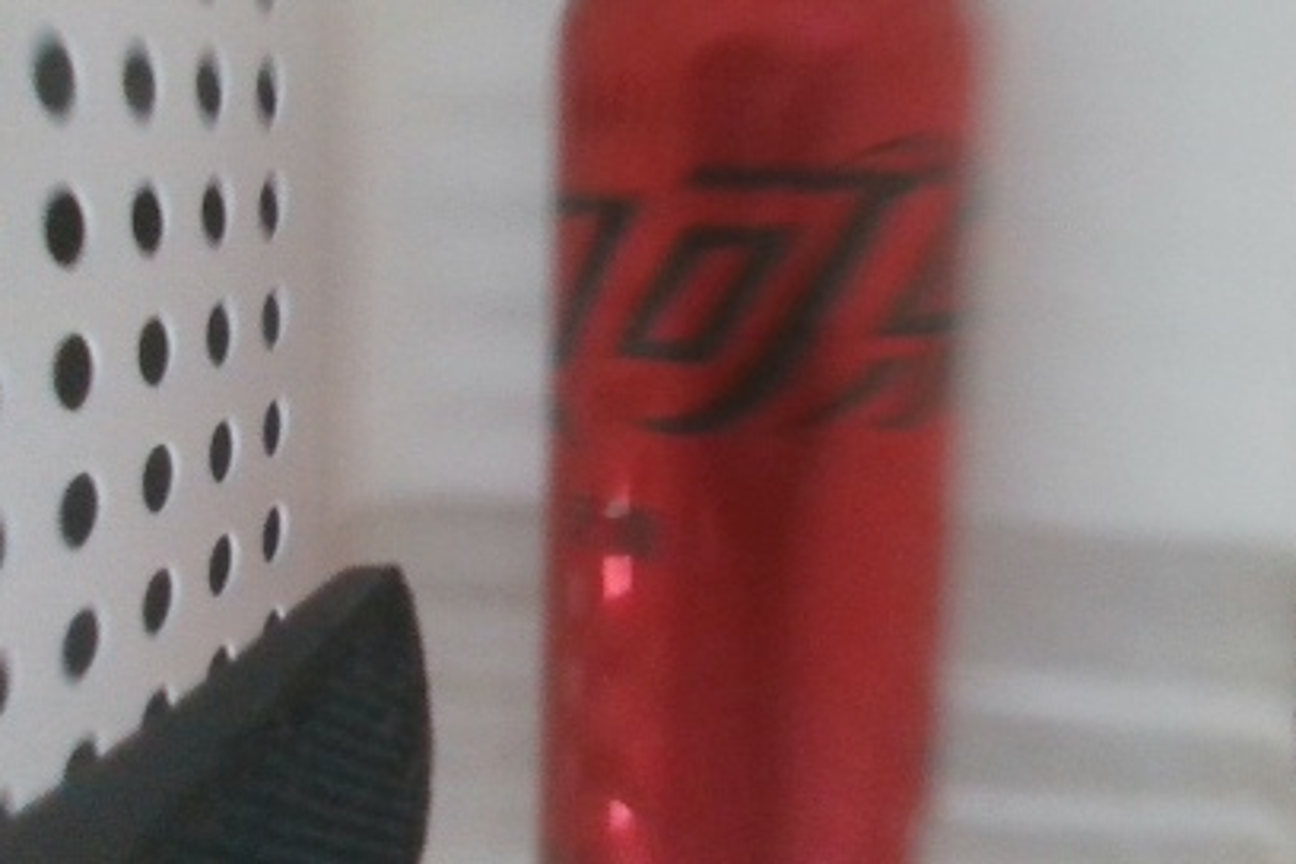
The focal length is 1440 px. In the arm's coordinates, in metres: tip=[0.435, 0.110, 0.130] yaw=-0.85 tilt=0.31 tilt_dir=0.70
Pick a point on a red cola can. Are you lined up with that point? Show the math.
Red cola can: pixel (751, 408)
Going straight down, the gripper lands at: (855, 450)
Error right in the picture ~ -0.014 m
Error up in the picture ~ 0.013 m
Picture right, in the arm's axes = (cos(yaw), sin(yaw)) = (cos(-0.85), sin(-0.85)) = (0.660, -0.751)
Picture up, in the arm's axes = (-sin(yaw), cos(yaw)) = (0.751, 0.660)
Move = error right * picture right + error up * picture up = -0.014 * (0.660, -0.751) + 0.013 * (0.751, 0.660) = (0.001, 0.019) m
New position = tip + move = (0.435, 0.110) + (0.001, 0.019) = (0.436, 0.129) m
Length of the move = sqrt(0.001**2 + 0.019**2) = 0.019 m
Lined up (within 0.02 m)? 0.019 < 0.02, so yes
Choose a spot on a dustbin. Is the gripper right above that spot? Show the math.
Dustbin: pixel (4, 198)
Going straight down, the gripper lands at: (855, 450)
Error right in the picture ~ -0.088 m
Error up in the picture ~ 0.042 m
Picture right, in the arm's axes = (cos(yaw), sin(yaw)) = (cos(-0.85), sin(-0.85)) = (0.660, -0.751)
Picture up, in the arm's axes = (-sin(yaw), cos(yaw)) = (0.751, 0.660)
Move = error right * picture right + error up * picture up = -0.088 * (0.660, -0.751) + 0.042 * (0.751, 0.660) = (-0.027, 0.094) m
New position = tip + move = (0.435, 0.110) + (-0.027, 0.094) = (0.408, 0.204) m
Length of the move = sqrt((-0.027)**2 + 0.094**2) = 0.098 m
Lined up (within 0.02 m)? 0.098 >= 0.02, so no
